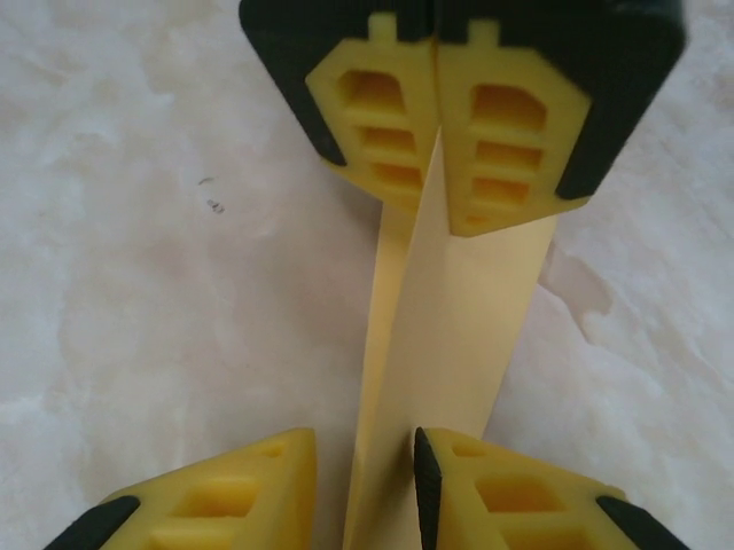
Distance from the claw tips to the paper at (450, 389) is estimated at 3.7 cm.
